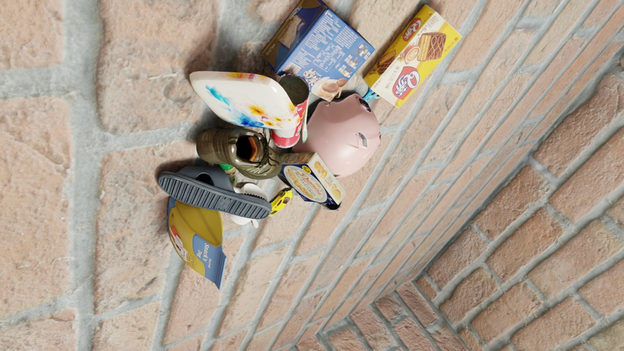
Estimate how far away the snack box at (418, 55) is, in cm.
110.6
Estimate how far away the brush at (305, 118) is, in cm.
98.9
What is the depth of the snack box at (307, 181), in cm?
113.3
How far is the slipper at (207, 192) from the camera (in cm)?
102.0
